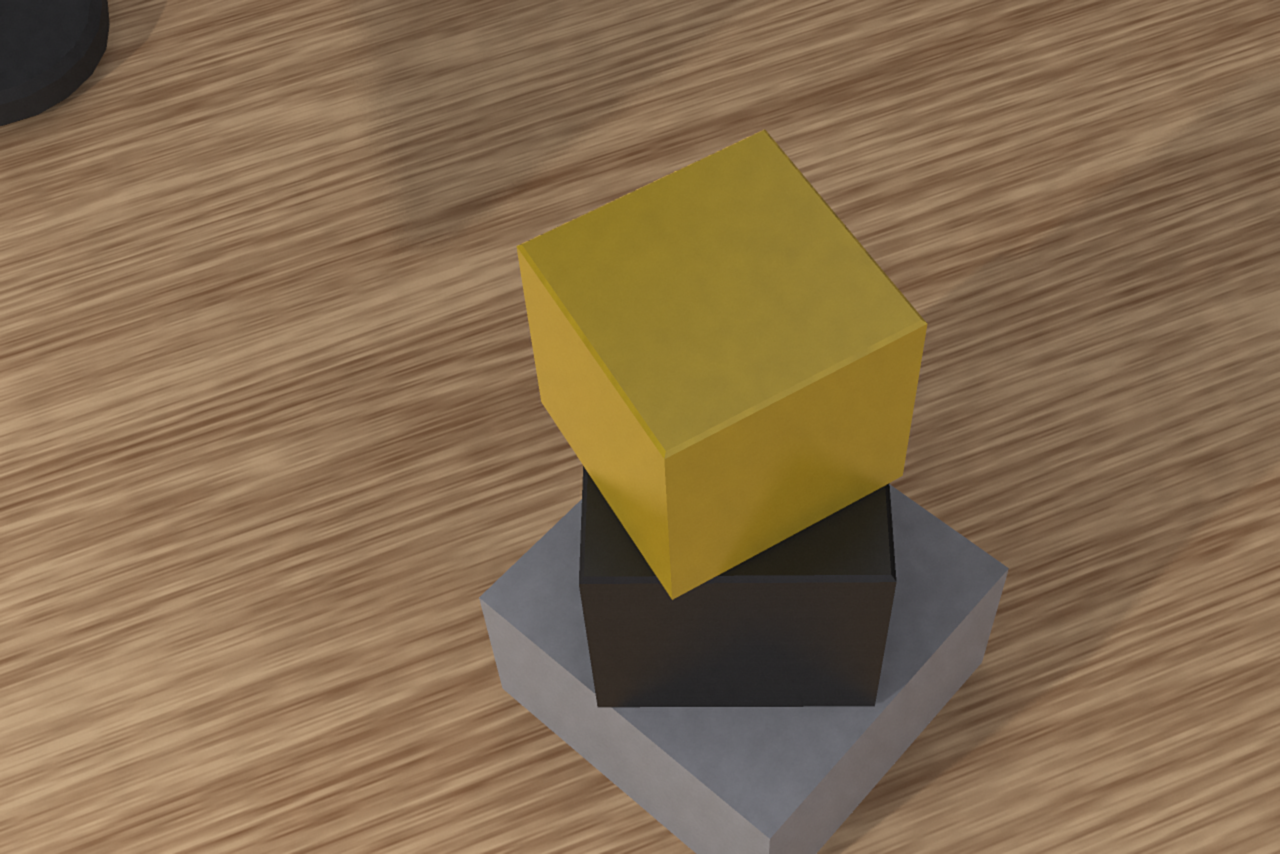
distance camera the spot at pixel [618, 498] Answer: 238 mm.
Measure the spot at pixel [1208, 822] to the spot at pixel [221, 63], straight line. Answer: approx 265 mm
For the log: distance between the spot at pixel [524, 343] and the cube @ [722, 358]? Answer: Estimated: 149 mm.
